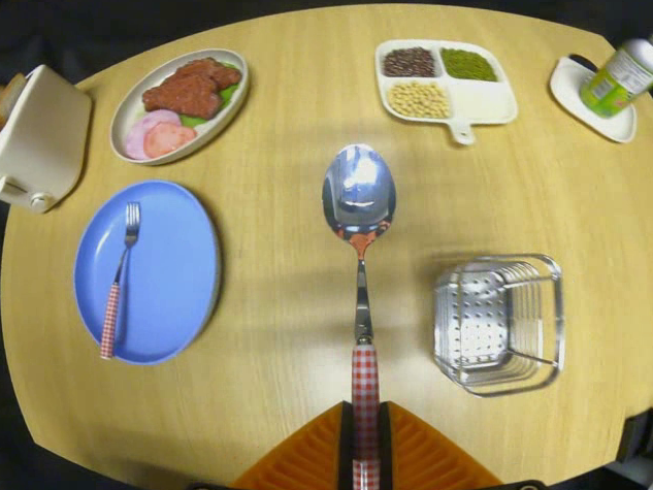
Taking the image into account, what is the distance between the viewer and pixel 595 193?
0.282 meters

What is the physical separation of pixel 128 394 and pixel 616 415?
55.8 cm

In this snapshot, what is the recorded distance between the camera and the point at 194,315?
1.000 ft

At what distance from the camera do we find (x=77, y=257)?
32.0 cm

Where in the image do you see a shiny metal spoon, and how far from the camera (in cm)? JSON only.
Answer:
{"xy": [359, 196], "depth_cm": 17.2}

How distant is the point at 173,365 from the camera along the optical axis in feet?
1.012

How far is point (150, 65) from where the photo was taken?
0.436 metres

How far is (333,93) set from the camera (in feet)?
1.166

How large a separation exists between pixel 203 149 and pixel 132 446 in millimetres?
423

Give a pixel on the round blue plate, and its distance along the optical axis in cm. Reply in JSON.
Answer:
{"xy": [172, 284], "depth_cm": 32.0}

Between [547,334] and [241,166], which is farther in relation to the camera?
[241,166]

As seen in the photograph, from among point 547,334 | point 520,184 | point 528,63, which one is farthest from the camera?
point 528,63

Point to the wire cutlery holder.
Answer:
[498, 323]

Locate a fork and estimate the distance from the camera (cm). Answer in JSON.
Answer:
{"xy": [120, 279], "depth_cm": 33.2}

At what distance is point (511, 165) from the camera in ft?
0.994

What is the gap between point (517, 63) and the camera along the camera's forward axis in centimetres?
33.5

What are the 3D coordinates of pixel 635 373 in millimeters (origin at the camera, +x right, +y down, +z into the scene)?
(333, 155, 224)

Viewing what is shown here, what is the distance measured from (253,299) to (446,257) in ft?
0.605

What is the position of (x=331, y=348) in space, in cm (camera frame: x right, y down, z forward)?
(0.3, 10.5, 28.8)

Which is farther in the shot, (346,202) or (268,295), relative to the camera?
(268,295)

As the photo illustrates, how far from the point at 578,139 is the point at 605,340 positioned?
0.265 metres

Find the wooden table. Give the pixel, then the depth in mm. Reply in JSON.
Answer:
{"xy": [606, 227], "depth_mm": 271}
